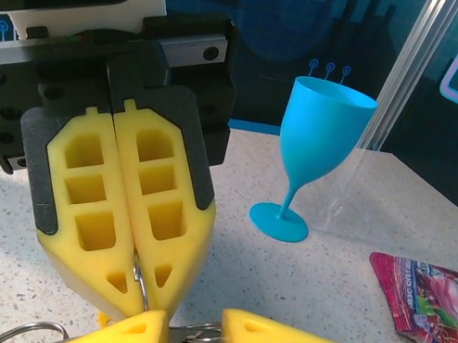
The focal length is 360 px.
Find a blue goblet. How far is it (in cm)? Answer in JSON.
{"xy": [328, 114], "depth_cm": 33.0}
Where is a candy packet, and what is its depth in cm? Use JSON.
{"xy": [435, 302], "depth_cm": 33.9}
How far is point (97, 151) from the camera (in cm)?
11.2
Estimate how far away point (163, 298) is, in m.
0.099
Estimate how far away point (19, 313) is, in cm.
26.5
